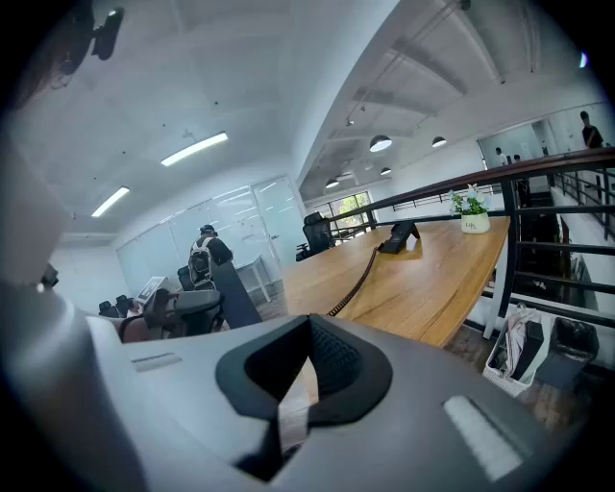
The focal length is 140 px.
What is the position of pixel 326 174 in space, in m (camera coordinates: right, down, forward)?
(0.564, -2.499, 5.088)

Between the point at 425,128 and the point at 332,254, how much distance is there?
17.162 feet

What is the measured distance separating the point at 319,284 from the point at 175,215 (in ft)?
14.79

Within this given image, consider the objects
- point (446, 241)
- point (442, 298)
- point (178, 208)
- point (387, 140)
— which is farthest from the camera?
point (178, 208)

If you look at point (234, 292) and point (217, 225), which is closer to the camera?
point (234, 292)

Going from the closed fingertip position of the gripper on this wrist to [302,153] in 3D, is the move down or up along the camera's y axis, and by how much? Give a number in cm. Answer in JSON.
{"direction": "up", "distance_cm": 183.8}

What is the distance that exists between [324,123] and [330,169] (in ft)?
11.82

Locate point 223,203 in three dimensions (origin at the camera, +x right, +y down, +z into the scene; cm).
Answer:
(-221.1, -98.2, 330.5)

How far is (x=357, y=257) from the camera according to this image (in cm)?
75.5

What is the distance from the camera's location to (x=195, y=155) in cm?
274.8

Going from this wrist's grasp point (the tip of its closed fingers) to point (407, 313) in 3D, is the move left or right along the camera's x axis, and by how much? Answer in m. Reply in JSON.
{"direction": "right", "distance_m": 0.220}

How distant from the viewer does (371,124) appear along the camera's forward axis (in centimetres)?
315.8

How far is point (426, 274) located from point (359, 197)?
5446 mm

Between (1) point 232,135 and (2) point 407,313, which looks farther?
(1) point 232,135

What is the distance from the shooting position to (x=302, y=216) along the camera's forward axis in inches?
145.29

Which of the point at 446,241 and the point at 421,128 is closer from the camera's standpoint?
the point at 446,241

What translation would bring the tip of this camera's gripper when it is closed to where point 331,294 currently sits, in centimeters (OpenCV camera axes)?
(7.7, 12.9, 38.1)

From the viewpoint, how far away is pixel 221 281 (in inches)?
8.97

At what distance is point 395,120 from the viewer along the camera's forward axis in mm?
3013

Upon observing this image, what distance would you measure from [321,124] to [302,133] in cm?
85.0

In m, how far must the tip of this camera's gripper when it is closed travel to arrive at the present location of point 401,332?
0.26

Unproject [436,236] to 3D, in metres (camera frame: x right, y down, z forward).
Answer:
(0.589, -0.024, 0.559)

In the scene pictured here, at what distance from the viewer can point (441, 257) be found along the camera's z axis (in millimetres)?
398

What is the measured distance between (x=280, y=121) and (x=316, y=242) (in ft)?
8.90

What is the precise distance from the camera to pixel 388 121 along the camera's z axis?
120.49 inches

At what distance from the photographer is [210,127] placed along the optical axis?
1.97 m

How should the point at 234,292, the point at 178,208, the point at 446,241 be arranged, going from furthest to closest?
the point at 178,208, the point at 446,241, the point at 234,292
